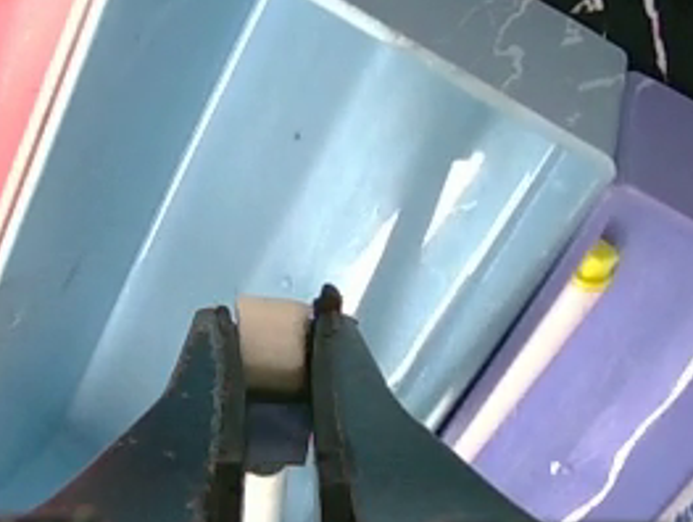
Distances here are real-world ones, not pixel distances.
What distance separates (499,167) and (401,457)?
0.121 metres

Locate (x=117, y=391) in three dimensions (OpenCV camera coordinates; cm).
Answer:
(-5.7, 3.2, 25.7)

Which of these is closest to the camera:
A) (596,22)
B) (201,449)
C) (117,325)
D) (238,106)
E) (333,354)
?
(201,449)

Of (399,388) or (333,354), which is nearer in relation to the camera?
(333,354)

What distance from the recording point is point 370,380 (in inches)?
4.54

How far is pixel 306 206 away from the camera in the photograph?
22.3cm

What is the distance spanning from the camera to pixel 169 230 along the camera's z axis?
23.4 centimetres

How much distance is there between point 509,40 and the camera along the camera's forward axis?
0.158 metres

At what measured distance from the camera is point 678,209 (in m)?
0.131

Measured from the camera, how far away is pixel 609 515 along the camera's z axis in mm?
228

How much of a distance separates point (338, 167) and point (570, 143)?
9.1 centimetres

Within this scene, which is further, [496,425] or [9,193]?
[496,425]

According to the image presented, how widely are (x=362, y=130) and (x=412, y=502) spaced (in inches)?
5.44

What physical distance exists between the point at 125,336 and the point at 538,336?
0.100m

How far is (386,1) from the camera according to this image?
142mm

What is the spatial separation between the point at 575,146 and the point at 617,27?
0.072 m

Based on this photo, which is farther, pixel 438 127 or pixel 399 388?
pixel 399 388

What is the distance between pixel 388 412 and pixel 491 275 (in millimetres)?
112

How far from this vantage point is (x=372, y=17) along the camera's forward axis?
5.22 inches

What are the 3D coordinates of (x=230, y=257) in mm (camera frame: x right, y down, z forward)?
(-26, -1, 233)

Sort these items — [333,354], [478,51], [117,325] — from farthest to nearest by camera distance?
[117,325]
[478,51]
[333,354]

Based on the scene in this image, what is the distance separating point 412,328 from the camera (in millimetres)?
226

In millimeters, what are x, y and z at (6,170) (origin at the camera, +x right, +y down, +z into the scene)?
(-82, -22, 246)
